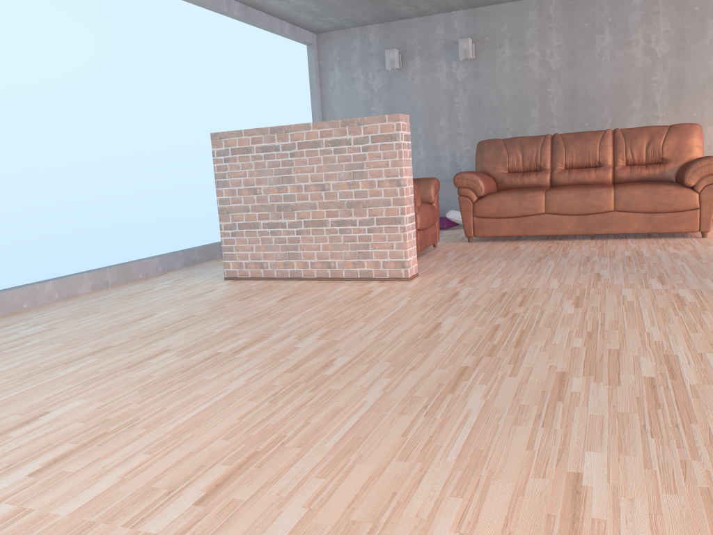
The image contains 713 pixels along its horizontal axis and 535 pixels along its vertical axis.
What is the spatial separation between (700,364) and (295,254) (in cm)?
274

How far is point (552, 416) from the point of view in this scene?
68.2 inches

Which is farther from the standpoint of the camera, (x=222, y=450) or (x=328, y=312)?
(x=328, y=312)

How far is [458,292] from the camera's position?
3.51 metres

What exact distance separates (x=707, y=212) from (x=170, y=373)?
4467 millimetres

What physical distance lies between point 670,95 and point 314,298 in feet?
16.2

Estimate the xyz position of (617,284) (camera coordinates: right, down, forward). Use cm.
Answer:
(146, 10, 344)

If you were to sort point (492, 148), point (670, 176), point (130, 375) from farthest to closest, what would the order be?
point (492, 148), point (670, 176), point (130, 375)

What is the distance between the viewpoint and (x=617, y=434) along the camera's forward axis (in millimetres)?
1597

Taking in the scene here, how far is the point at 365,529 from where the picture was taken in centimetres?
125

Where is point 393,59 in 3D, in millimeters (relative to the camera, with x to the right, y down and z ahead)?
(440, -2457, 7300)

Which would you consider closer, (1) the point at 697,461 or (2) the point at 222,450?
(1) the point at 697,461

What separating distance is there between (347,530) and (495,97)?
657cm

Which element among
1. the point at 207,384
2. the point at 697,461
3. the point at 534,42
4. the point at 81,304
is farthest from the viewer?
the point at 534,42

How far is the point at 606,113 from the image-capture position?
6701 mm

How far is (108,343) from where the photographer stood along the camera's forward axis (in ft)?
9.48

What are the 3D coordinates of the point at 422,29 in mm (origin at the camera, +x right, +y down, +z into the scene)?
(777, -2808, 7292)

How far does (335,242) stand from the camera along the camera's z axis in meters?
4.14

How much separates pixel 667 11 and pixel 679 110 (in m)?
1.01

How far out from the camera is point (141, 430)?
183cm

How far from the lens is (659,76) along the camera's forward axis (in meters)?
6.46

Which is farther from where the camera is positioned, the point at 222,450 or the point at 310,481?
the point at 222,450

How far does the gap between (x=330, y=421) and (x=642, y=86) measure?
6.12 meters
